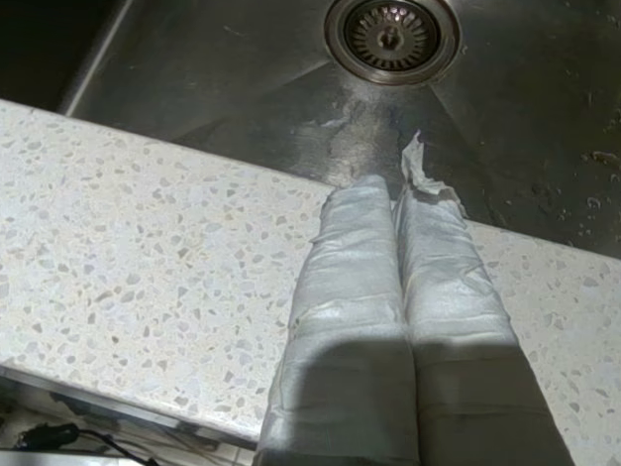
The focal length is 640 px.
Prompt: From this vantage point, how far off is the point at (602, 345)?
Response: Approx. 21.2 cm

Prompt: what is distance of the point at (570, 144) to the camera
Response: Approx. 52.4 cm

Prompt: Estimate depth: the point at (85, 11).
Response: Approx. 54.1 cm

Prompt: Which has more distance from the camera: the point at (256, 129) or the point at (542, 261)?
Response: The point at (256, 129)

